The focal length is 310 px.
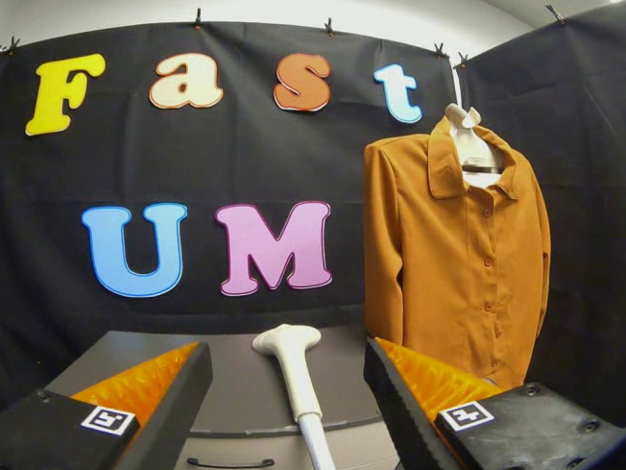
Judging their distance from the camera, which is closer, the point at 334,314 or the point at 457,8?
the point at 334,314

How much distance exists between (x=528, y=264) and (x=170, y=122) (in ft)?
3.386

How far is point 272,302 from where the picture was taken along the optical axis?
95.6cm

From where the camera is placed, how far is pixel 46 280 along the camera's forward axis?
28.16 inches

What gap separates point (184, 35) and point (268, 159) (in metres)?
0.608

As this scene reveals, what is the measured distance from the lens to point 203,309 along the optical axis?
2.921ft

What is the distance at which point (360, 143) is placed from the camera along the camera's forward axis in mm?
1052

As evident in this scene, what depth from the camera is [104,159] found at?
30.01 inches

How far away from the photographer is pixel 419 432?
0.073 metres

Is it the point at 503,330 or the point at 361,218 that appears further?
the point at 361,218

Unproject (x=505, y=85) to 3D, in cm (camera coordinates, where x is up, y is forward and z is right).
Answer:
(70.9, 101.9, 85.2)

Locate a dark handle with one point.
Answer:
(228,463)

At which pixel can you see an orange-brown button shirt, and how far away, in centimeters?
(459, 258), 51.0 centimeters

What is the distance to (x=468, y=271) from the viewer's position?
1.685 ft

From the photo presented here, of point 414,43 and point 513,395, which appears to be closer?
point 513,395

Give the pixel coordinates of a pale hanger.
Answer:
(473, 152)

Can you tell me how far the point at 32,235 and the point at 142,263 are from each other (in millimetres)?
403

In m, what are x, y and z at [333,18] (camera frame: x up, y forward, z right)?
(1.037, 1.026, 0.111)

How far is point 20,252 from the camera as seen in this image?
67.3cm

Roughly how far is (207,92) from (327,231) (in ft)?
2.101
